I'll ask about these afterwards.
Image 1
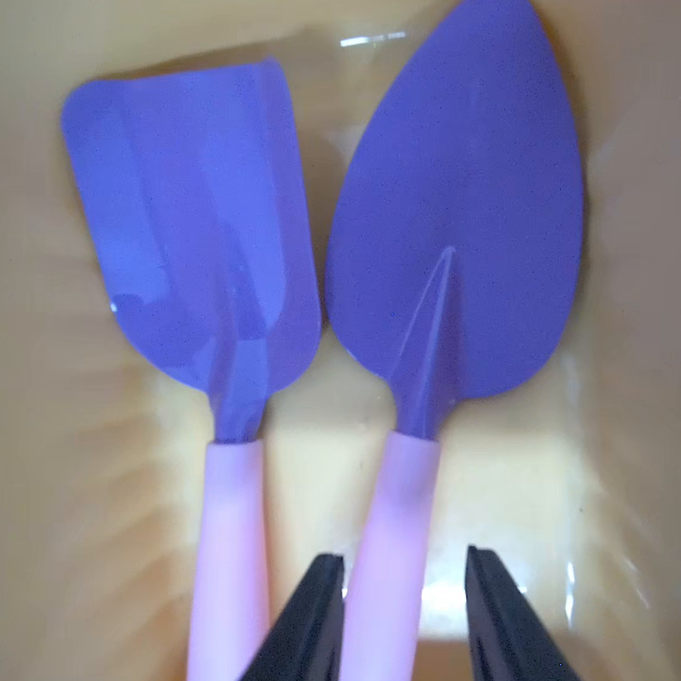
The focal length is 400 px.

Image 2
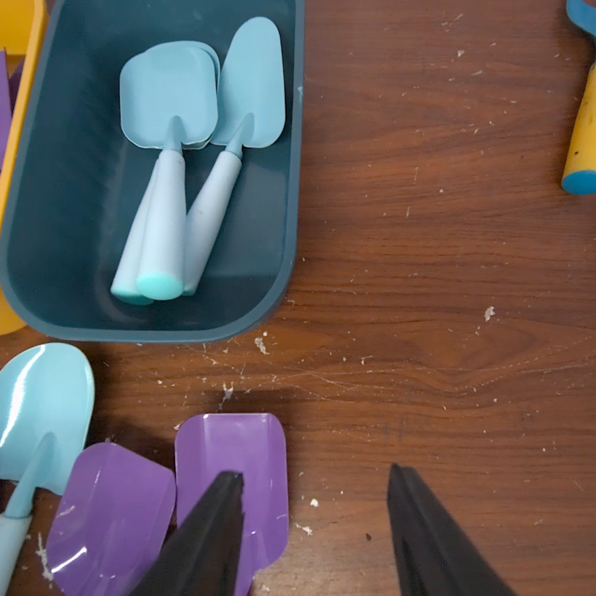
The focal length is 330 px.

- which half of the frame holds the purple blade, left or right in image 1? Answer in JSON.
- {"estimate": "right"}
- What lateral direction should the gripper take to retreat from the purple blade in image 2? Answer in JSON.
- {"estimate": "right"}
